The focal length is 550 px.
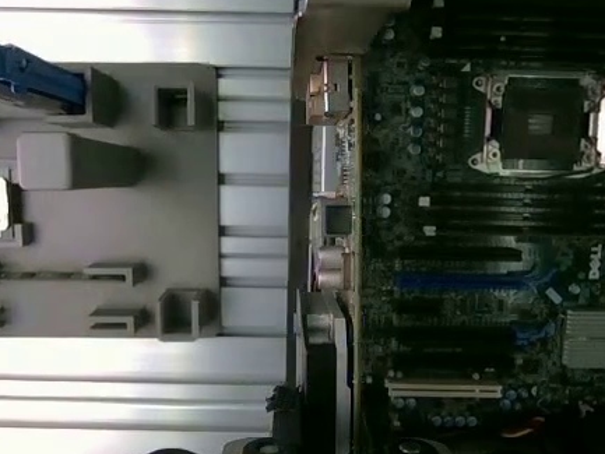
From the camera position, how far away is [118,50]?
414 millimetres

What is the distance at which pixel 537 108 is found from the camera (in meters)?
0.401

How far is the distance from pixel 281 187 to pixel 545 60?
21.3cm

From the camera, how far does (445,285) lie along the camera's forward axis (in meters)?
0.412

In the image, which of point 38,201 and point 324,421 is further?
point 38,201

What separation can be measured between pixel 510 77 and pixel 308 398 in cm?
33.5

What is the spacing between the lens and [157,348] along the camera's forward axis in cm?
43.6

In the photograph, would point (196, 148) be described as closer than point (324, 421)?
No

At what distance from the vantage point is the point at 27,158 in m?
0.277

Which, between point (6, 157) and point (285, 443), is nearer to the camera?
point (285, 443)

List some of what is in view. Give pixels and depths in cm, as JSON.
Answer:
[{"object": "gpu", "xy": [322, 390], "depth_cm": 13.9}]

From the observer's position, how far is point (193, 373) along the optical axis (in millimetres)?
438

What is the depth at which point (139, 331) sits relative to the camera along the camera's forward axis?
1.376ft

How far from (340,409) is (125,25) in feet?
1.202

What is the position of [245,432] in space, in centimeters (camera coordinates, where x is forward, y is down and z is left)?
(44.3, 16.8, 4.7)

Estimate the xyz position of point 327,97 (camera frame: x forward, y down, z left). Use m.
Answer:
(0.149, -0.035, -0.007)

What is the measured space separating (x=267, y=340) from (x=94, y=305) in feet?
0.457

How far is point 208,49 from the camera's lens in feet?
1.359
